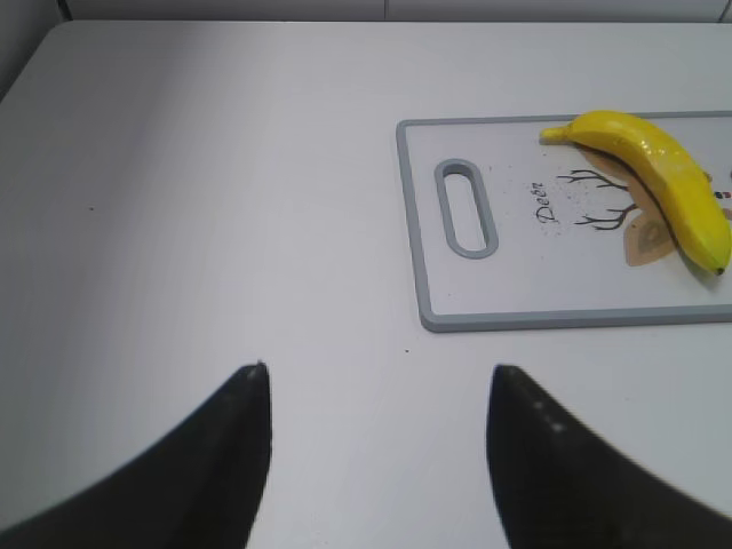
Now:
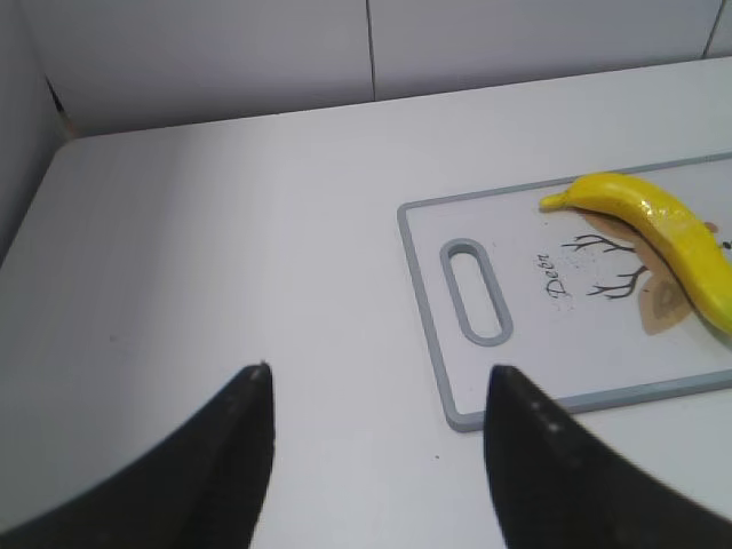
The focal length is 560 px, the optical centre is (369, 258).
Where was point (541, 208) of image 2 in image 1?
[541, 140]
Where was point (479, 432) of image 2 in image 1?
[452, 335]
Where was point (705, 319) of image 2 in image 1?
[686, 257]
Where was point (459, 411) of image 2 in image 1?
[434, 311]
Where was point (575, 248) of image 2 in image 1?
[570, 181]
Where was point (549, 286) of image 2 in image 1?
[539, 212]
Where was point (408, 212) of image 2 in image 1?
[408, 128]
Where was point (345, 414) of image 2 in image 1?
[322, 305]
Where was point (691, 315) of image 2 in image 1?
[674, 252]
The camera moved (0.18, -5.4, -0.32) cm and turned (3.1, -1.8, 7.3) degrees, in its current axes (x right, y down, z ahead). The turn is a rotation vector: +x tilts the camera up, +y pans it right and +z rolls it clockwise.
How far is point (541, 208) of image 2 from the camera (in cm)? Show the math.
In image 1: (541, 140)
Lens distortion: small
With the camera's turn undone = (541, 140) rotated by (-3.1, 1.8, -7.3) degrees = (544, 148)
Parallax in y = 148 − 208 = -60 px
Pixels from centre = 148 − 258 = -110 px
Depth = (focal length × move down − pixels from centre × move ahead) / parallax = (560 × (-5.4) − (-110) × (-0.32)) / (-60) = (-3024 − 35.2) / (-60) = -3059.2 / (-60) = 51.0 cm
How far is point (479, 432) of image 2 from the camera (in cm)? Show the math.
In image 1: (452, 335)
Lens distortion: small
With the camera's turn undone = (452, 335) rotated by (-3.1, 1.8, -7.3) degrees = (482, 354)
Parallax in y = 354 − 432 = -78 px
Pixels from centre = 354 − 258 = 96 px
Depth = (focal length × move down − pixels from centre × move ahead) / parallax = (560 × (-5.4) − 96 × (-0.32)) / (-78) = (-3024 − (-30.72)) / (-78) = -2993.28 / (-78) = 38.4 cm
